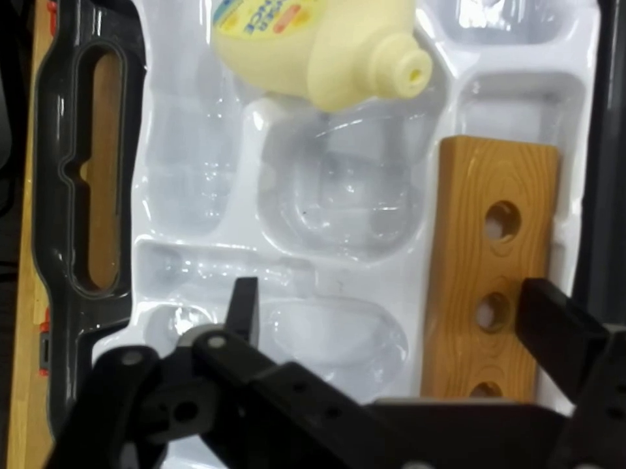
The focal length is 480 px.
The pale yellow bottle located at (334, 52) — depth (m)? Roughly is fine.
Somewhere near 0.13 metres.
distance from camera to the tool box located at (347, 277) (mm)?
I'd estimate 176 millimetres.
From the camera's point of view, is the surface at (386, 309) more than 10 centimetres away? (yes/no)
yes
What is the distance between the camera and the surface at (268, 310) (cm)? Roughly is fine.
It's roughly 19 centimetres from the lens.
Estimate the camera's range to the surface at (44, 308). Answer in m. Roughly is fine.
The surface at (44, 308) sits about 0.24 metres away.
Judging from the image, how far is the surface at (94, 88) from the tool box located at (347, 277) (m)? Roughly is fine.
That's roughly 0.13 metres.
